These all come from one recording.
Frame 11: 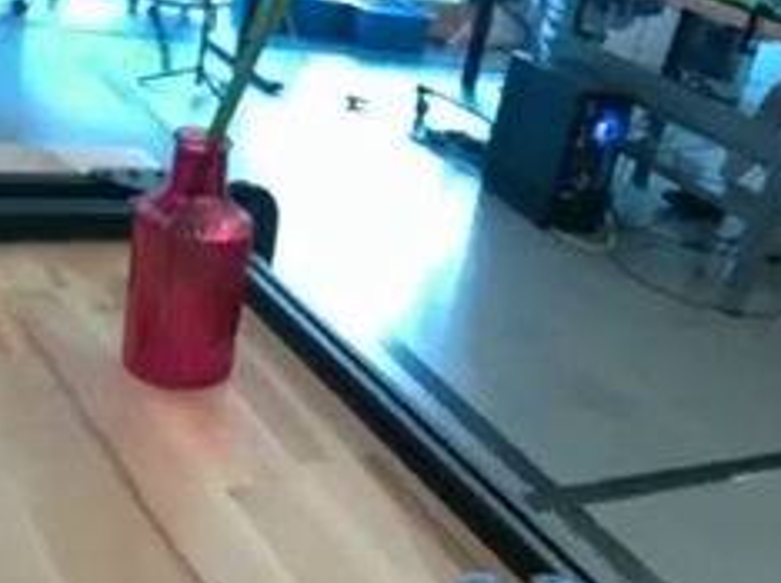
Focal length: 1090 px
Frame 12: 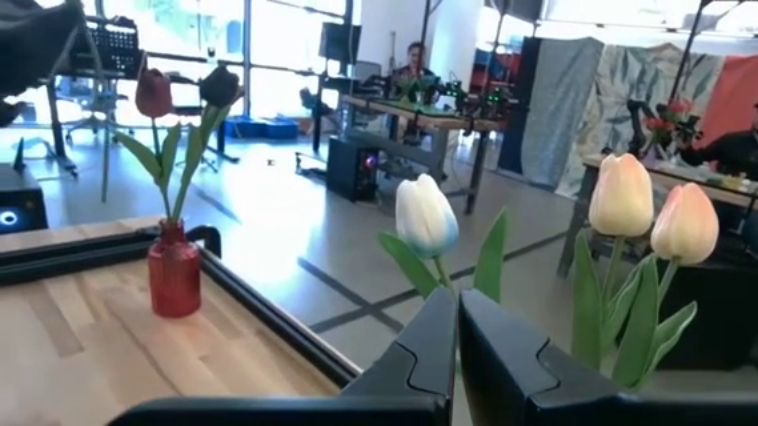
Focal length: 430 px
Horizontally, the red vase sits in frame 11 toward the left.
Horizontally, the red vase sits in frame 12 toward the left.
